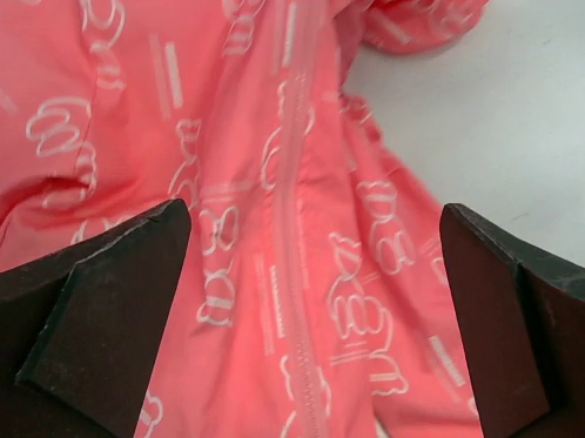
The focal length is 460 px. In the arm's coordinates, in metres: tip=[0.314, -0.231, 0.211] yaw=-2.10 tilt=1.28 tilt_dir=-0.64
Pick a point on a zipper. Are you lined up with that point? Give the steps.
Zipper: at (306, 382)
Going straight down, the gripper lands at: (243, 268)
Gap right in the picture ≈ 0.043 m
Gap up in the picture ≈ -0.061 m
Picture right, in the arm's axes = (cos(yaw), sin(yaw)) = (cos(-2.10), sin(-2.10)) = (-0.505, -0.863)
Picture up, in the arm's axes = (-sin(yaw), cos(yaw)) = (0.863, -0.505)
Move = gap right × picture right + gap up × picture up = 0.043 × (-0.505, -0.863) + (-0.061) × (0.863, -0.505) = (-0.074, -0.006) m
Goal = tip + move = (0.314, -0.231) + (-0.074, -0.006) = (0.240, -0.237) m
Length of the move = √((-0.074)² + (-0.006)²) = 0.074 m
Lined up (within 0.02 m)? 0.074 ≥ 0.02, so no
